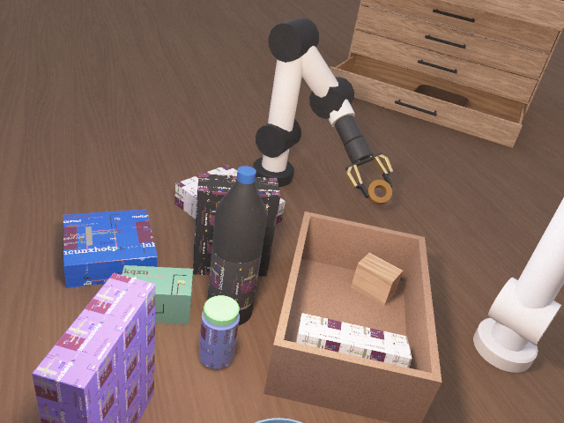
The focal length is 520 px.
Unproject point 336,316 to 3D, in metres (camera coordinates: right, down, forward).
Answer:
(0.107, 0.208, 1.018)

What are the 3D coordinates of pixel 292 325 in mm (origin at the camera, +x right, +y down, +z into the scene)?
(19, 217, 982)

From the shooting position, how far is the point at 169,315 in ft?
3.06

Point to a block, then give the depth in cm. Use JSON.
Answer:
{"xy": [376, 278], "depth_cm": 104.7}

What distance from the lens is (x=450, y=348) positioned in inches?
39.20

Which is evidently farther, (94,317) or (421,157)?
(421,157)

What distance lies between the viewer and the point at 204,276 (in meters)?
1.06

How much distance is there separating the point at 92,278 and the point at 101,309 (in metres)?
0.37

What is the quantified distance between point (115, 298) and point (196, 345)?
0.949 ft

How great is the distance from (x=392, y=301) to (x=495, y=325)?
0.672 ft

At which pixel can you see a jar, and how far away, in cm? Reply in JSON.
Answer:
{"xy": [218, 331], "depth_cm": 82.1}

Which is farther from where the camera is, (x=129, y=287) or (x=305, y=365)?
(x=305, y=365)

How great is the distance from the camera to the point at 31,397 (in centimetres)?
78.9

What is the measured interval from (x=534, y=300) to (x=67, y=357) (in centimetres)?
75.7

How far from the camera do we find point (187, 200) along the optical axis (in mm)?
1218

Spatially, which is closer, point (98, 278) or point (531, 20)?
point (98, 278)

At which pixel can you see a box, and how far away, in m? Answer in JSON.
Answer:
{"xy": [106, 245], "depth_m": 1.015}

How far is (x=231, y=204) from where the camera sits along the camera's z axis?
832mm

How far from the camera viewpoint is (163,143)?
4.936 feet

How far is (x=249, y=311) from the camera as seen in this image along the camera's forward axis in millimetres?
969
